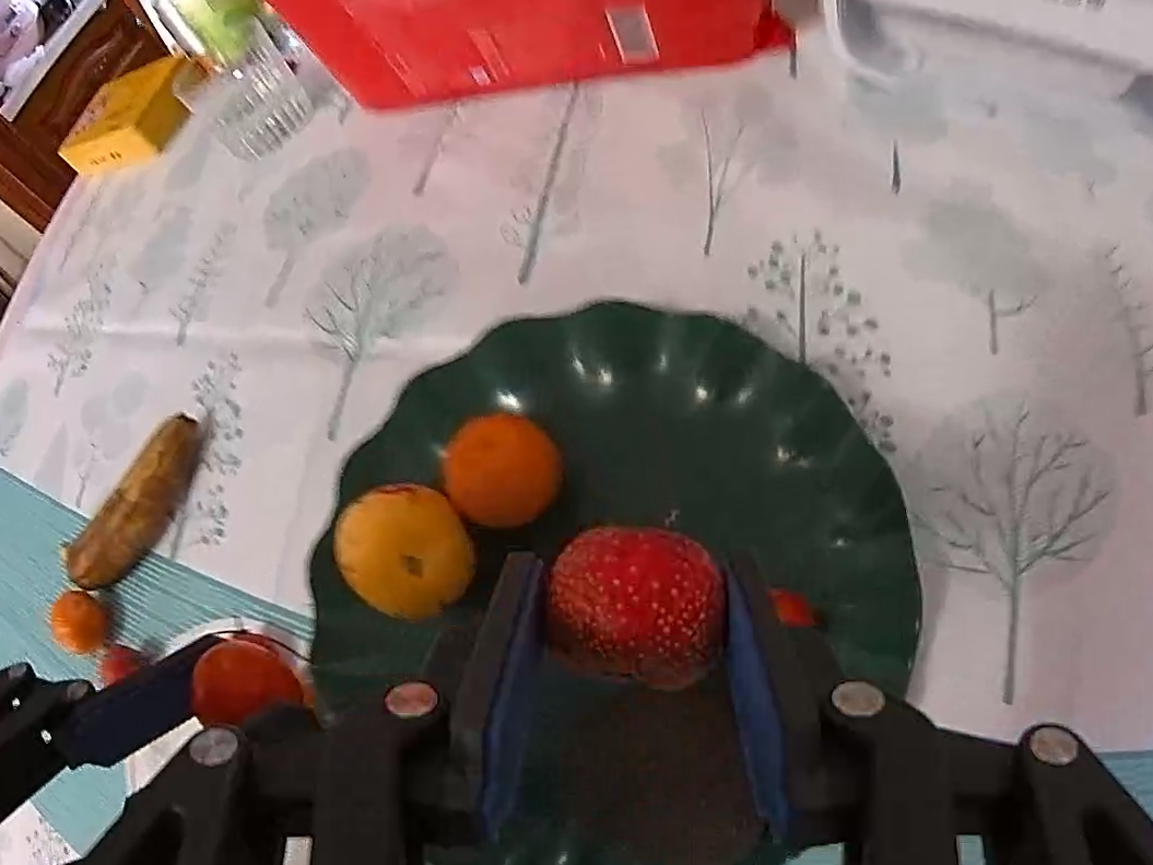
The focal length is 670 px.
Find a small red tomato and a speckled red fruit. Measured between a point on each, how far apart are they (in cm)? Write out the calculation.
Small red tomato: at (236, 679), depth ≈ 13.4 cm
Speckled red fruit: at (637, 600), depth ≈ 10.5 cm
Gap across the image ≈ 10.5 cm
Depth gap = 13.4 - 10.5 = 2.9 cm
Distance = √(gap across the image² + depth gap²) = √(10.5² + 2.9²) = 10.9 cm
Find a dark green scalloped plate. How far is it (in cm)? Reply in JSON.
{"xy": [680, 422], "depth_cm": 26.8}
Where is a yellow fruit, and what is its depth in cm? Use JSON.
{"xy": [407, 556], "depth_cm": 22.8}
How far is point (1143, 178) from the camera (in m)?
0.28
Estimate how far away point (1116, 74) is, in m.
0.26
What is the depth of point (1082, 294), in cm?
26.1
